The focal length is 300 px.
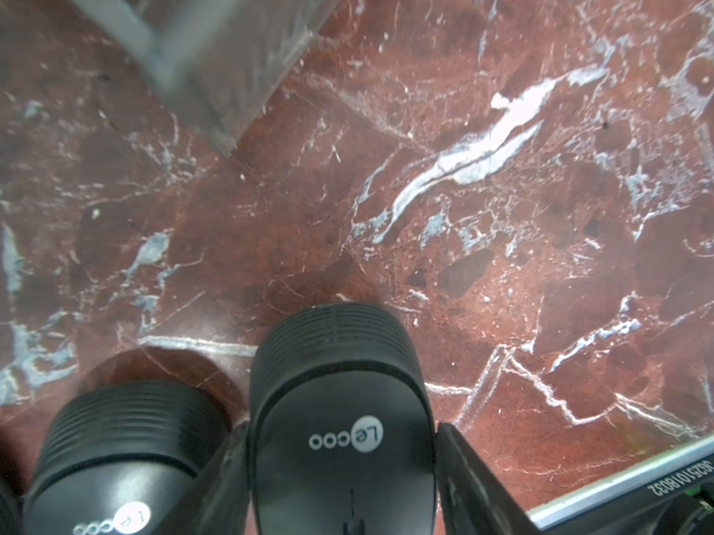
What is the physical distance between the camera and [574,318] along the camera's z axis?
15.7 cm

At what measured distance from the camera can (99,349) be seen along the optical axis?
0.107 meters

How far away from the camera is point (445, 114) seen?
0.413 ft

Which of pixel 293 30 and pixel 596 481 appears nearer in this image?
pixel 293 30

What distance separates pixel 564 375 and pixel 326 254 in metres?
0.139

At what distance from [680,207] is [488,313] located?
0.118 m

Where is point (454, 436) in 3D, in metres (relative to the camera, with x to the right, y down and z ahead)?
(0.026, 0.043, 0.083)

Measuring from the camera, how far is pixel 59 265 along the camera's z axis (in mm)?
101

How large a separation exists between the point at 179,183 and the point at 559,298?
0.176 meters

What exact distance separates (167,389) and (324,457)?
2.54 inches

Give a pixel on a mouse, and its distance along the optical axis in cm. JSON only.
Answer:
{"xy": [334, 371], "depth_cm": 8.2}

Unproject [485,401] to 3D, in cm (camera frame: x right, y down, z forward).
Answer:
(6.3, 6.2, 15.2)

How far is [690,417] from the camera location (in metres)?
0.189

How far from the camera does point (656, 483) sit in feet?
0.605

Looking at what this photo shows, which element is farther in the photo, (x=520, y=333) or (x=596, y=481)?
(x=596, y=481)

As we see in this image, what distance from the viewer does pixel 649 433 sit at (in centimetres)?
18.2

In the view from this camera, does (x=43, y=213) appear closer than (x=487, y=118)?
Yes

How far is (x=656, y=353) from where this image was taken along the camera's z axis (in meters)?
0.174
